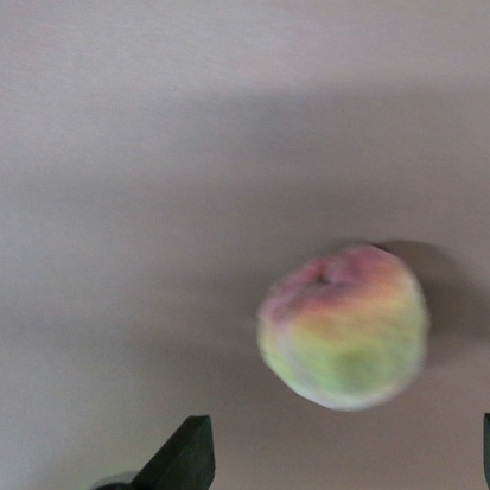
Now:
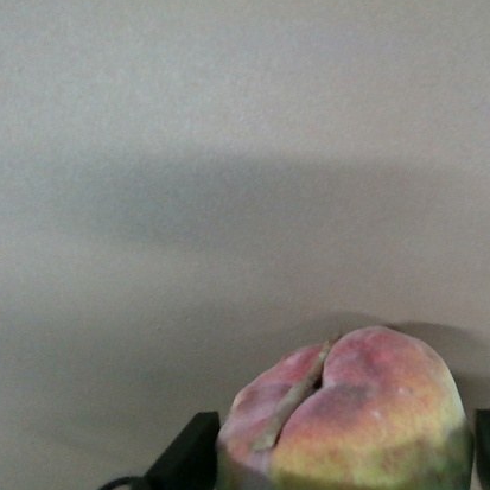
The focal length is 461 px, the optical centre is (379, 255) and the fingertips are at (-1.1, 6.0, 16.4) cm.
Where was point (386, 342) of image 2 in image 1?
[368, 256]
